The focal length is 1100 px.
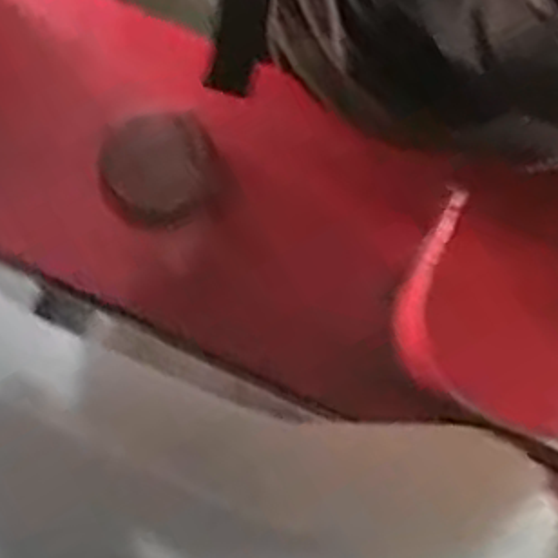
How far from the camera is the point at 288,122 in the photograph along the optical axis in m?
0.59

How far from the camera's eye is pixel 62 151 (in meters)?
0.58

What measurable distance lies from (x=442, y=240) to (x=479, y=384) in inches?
2.63

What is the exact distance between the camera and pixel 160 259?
0.59 metres

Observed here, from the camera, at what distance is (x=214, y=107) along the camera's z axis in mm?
587

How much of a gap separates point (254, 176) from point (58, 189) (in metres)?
0.10

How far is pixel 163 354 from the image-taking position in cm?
54.2

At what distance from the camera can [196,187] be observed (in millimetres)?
558

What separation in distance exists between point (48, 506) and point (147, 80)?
228 millimetres

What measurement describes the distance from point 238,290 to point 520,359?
16.3 centimetres

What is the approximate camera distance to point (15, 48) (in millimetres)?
569

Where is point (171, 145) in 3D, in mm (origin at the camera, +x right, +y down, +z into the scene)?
(-55, -68, 558)

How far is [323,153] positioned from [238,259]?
73 millimetres

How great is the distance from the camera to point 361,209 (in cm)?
59.2

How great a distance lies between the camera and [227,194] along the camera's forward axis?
0.59 m

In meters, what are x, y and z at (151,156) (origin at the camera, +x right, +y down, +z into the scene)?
(-0.065, -0.062, 0.557)

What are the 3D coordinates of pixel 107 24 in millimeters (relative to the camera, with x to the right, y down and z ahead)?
(-91, -136, 580)

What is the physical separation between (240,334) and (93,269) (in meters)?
0.09
